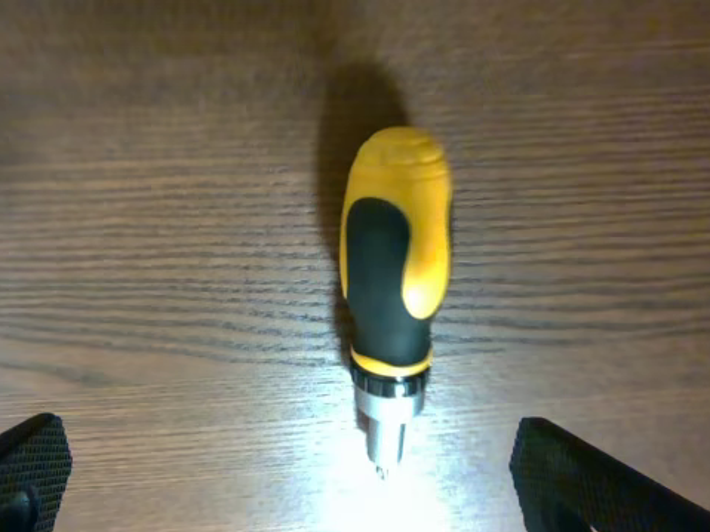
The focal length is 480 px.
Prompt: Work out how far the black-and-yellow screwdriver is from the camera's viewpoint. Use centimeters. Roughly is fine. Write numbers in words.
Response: twelve centimetres

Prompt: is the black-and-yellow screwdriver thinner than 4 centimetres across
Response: yes

